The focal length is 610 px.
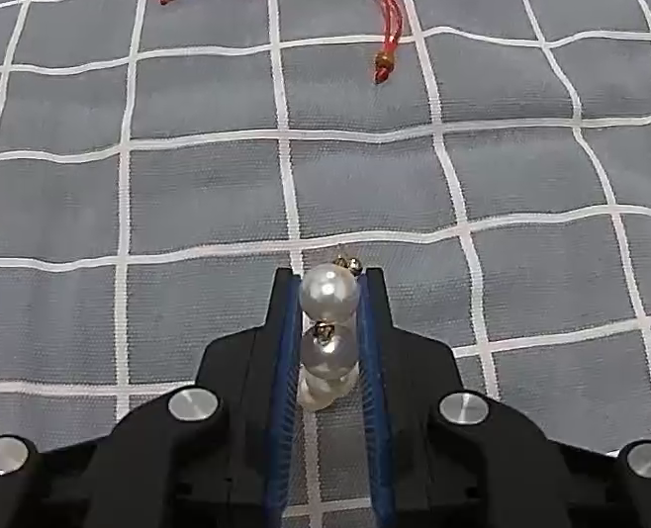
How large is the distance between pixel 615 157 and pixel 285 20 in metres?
0.12

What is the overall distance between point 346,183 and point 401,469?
115 mm

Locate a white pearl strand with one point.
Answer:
(327,332)

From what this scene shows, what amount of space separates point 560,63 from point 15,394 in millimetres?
206

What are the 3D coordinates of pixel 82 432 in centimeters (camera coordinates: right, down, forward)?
(-6.3, 4.7, 15.0)

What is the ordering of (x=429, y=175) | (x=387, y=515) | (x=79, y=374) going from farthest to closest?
(x=429, y=175) → (x=79, y=374) → (x=387, y=515)

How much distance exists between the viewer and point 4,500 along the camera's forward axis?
6.4 centimetres

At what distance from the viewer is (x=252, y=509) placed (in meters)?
0.07

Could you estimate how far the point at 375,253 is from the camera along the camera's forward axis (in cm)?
17.2

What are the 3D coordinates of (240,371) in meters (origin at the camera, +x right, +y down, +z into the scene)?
(-0.013, 0.017, 0.094)

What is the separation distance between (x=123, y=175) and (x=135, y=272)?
32mm

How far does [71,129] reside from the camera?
0.600ft

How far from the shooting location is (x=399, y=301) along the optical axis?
16.8 cm

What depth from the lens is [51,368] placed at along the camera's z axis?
0.507 ft

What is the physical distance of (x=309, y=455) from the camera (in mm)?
152

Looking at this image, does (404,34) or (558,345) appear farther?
(404,34)

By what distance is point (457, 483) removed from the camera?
0.08m
